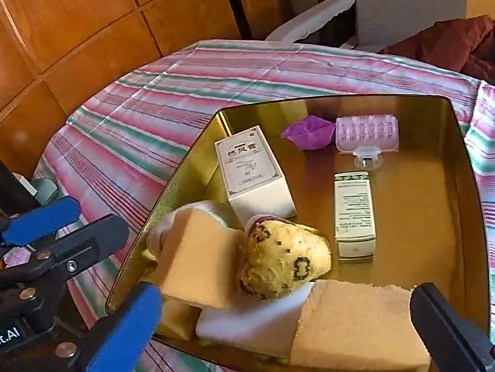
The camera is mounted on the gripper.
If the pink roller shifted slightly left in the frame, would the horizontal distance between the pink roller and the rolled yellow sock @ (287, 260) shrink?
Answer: yes
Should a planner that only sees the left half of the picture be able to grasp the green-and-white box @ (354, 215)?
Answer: no
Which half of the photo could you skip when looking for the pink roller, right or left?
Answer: left
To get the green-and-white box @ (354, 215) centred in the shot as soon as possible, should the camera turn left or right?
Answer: right
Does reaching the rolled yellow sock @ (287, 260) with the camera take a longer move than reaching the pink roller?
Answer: no
